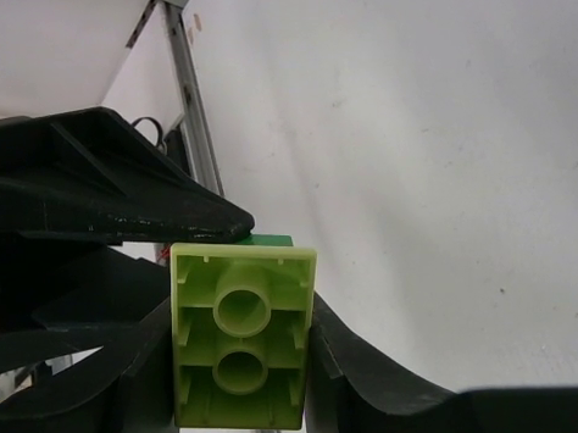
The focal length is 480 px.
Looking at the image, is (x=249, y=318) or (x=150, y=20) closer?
(x=249, y=318)

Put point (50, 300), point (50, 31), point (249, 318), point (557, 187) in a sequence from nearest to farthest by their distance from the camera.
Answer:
point (249, 318) → point (50, 300) → point (557, 187) → point (50, 31)

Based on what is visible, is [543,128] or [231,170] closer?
[543,128]

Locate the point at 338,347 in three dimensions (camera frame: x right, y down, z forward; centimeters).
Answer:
(1.0, 2.6, 9.5)

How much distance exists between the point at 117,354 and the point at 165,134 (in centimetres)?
53.2

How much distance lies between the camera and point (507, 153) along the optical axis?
27.3 cm

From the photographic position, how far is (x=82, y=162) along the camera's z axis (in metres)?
0.164

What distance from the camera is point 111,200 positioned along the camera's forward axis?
6.02 inches

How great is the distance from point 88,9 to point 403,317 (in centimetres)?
59.7

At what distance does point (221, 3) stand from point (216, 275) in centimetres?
48.7

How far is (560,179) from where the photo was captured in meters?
0.251

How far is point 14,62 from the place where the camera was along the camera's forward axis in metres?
0.681

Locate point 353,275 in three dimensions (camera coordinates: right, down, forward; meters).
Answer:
(0.045, 0.042, 0.348)

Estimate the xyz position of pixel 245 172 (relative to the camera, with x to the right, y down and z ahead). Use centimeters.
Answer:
(-4.2, -4.1, 46.0)

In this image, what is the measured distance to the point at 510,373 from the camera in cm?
25.8

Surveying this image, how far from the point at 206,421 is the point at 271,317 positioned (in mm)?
30

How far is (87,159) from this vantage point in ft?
0.533

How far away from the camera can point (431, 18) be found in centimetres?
32.0

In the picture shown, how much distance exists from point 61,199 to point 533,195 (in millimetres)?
230

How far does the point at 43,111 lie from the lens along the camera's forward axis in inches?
30.36

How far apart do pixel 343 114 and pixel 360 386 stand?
31.5 centimetres

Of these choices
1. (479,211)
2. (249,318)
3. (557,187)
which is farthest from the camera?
(479,211)

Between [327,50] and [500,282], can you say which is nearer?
[500,282]
